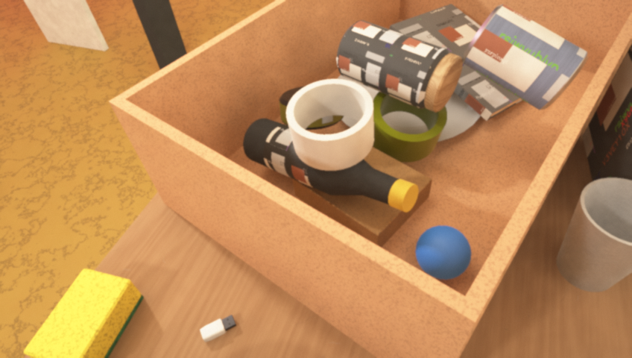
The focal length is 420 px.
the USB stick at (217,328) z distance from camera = 429 millimeters
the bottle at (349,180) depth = 447 millimeters
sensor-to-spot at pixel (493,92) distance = 614 millimeters
